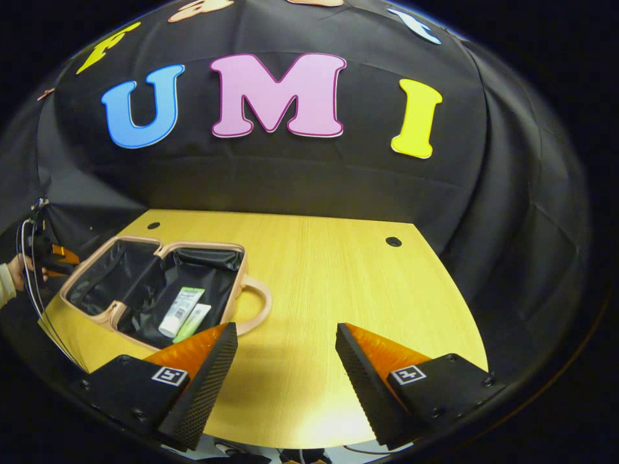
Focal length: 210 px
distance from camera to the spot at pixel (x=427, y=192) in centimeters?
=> 65.5 cm
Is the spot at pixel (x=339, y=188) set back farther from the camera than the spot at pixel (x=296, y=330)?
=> yes
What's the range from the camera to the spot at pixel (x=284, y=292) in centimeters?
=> 44.1 cm
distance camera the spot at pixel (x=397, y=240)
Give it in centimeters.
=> 67.2 cm
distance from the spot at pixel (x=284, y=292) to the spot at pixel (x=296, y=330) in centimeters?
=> 11.1 cm
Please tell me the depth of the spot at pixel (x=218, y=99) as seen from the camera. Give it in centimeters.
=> 41.4 cm
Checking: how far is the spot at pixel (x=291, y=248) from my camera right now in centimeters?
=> 58.8 cm
